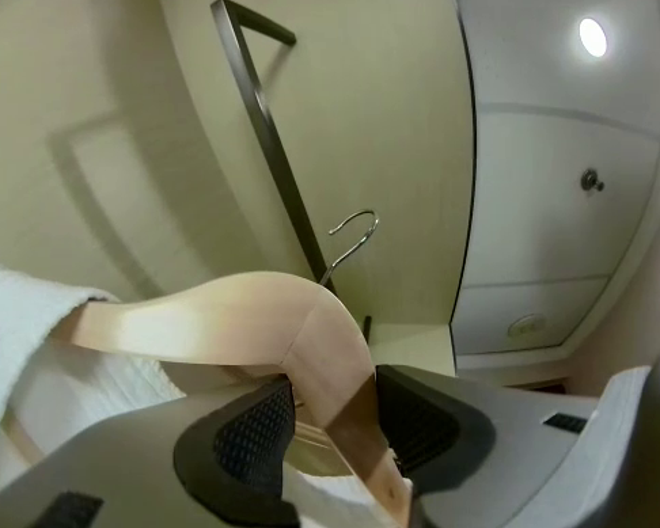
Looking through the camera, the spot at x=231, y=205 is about 50.6 centimeters away.
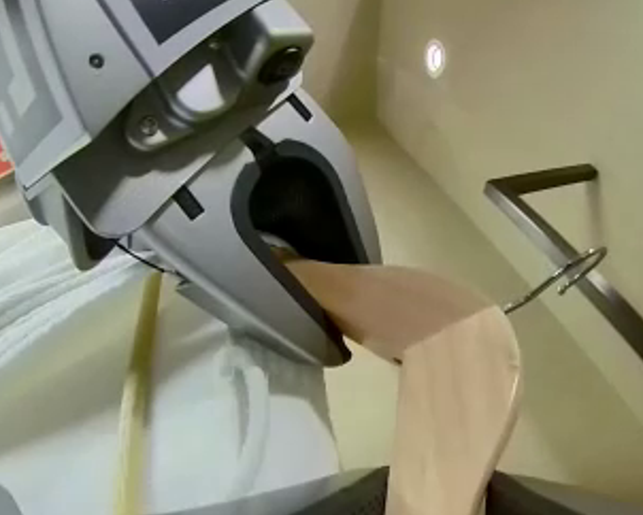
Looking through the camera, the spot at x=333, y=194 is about 14.9 centimeters away.
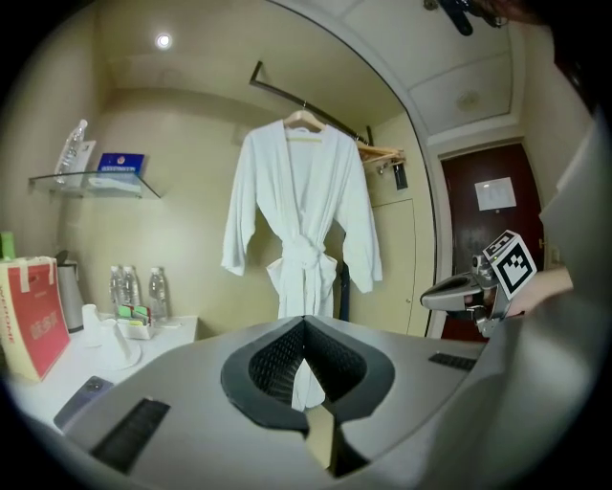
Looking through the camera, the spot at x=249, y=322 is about 62.4 centimeters away.
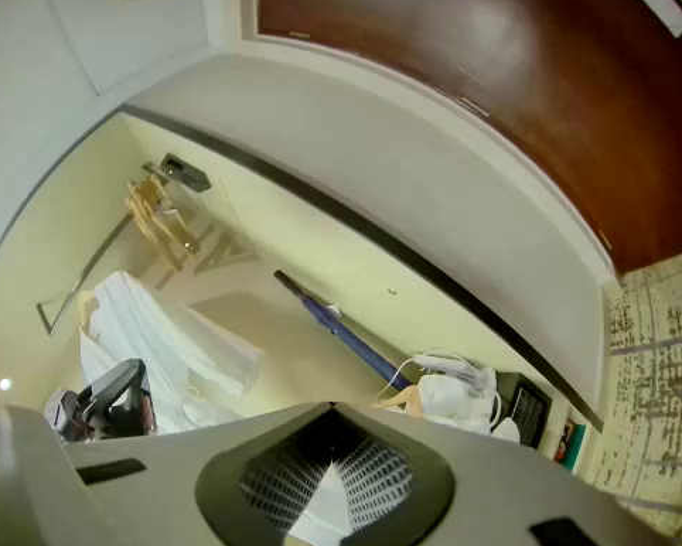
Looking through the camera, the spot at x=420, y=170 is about 30.3 centimeters away.
